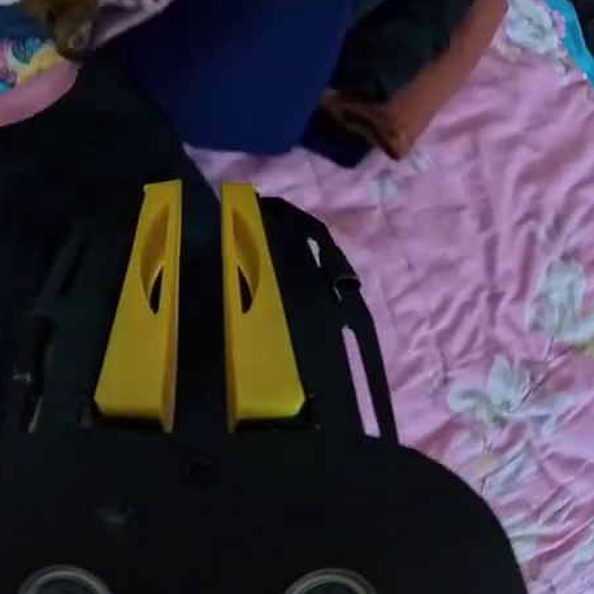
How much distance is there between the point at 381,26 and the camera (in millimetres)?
211

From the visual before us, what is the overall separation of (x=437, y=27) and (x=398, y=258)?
18.6 centimetres

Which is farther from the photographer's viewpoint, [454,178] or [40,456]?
[454,178]

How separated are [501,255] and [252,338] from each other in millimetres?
318

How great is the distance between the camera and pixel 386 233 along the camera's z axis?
30.5cm

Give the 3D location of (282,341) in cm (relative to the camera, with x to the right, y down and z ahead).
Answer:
(-0.3, 0.9, 7.7)

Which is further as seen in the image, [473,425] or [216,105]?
[473,425]

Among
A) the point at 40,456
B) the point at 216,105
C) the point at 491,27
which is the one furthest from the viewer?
the point at 491,27

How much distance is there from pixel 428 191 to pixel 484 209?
6.0 cm

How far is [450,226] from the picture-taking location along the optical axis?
0.313 metres

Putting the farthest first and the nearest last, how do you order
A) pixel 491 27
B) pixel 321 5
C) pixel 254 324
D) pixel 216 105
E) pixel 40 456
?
pixel 491 27 → pixel 216 105 → pixel 321 5 → pixel 254 324 → pixel 40 456

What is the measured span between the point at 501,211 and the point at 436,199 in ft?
0.232

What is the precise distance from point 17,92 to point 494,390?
1.825ft

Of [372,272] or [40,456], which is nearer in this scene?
[40,456]

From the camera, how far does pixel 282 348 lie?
0.076 meters

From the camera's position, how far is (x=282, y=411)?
6.8 cm

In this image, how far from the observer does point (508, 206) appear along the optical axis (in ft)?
1.046

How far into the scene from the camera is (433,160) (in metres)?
0.308

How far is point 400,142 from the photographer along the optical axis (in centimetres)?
25.0

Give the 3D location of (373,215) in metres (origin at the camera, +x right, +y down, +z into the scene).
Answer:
(0.066, -0.065, 0.303)

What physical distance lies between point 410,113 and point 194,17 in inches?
6.82

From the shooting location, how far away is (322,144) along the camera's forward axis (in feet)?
0.934

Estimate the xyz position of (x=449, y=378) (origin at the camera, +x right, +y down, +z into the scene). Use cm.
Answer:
(13.5, 7.7, 32.1)
